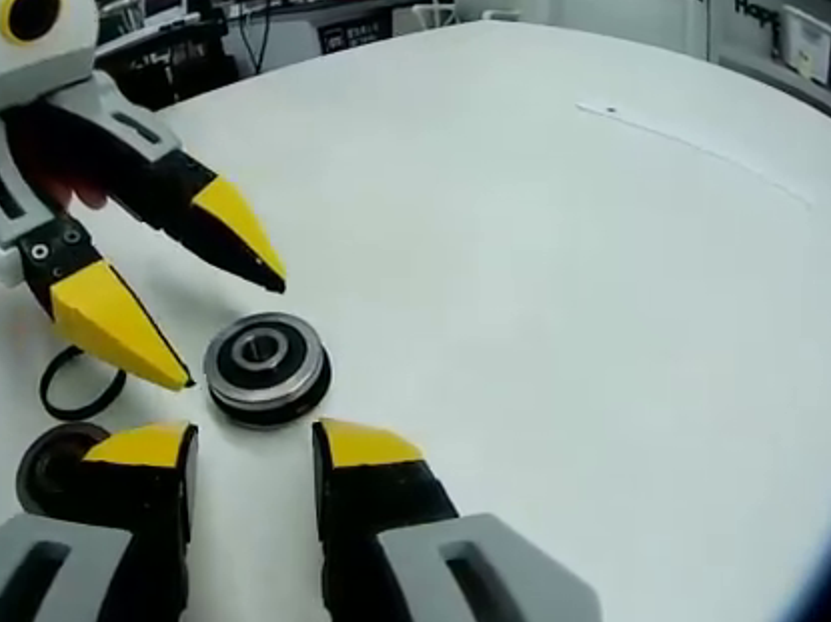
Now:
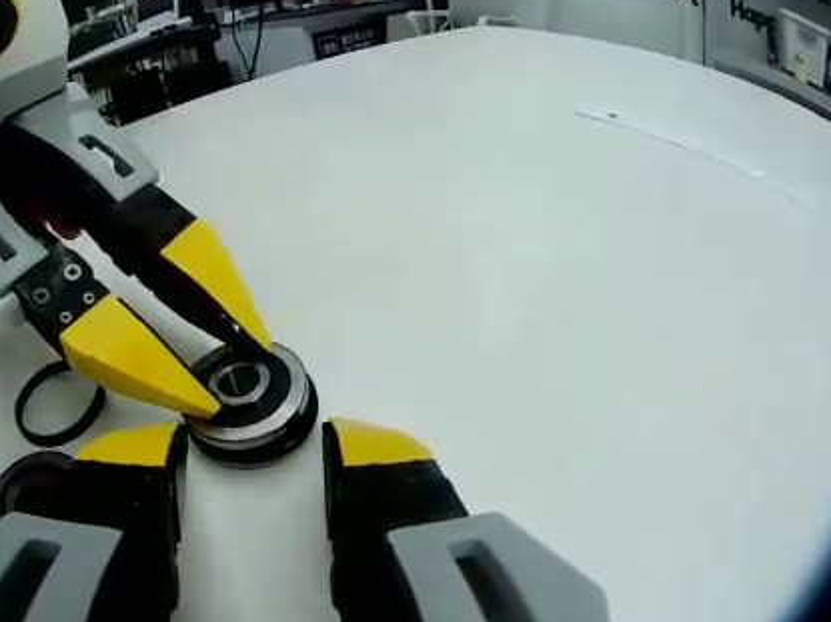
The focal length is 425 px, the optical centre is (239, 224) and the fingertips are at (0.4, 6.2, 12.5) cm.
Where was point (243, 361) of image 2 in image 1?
[264, 328]
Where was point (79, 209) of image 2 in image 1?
[109, 172]
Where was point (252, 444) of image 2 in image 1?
[268, 406]
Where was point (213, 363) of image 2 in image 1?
[236, 331]
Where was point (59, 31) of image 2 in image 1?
[91, 18]
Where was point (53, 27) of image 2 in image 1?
[87, 14]
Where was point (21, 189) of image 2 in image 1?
[49, 157]
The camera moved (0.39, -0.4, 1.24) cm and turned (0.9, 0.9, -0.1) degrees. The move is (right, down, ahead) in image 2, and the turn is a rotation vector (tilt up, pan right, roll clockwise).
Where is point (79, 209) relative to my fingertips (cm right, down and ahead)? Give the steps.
Match in image 1: (109, 172)
Lens distortion: too large to triangulate
Estimated depth ≈ 15.2 cm
Right of the camera ≈ -6.1 cm
Down from the camera ≈ -0.6 cm
Offset = (right, down, depth) − fingertips = (-6.1, -0.6, 15.2) − (0.4, 6.2, 12.5) = (-6.5, -6.8, 2.7) cm
Between the fingers? no
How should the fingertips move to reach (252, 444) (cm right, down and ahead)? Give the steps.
Match in image 1: (268, 406)
Lens distortion: too large to triangulate
Estimated depth ≈ 11.2 cm
Right of the camera ≈ 0.4 cm
Down from the camera ≈ 6.4 cm
Offset = (right, down, depth) − fingertips = (0.4, 6.4, 11.2) − (0.4, 6.2, 12.5) = (0.0, 0.2, -1.3) cm
Between the fingers? yes
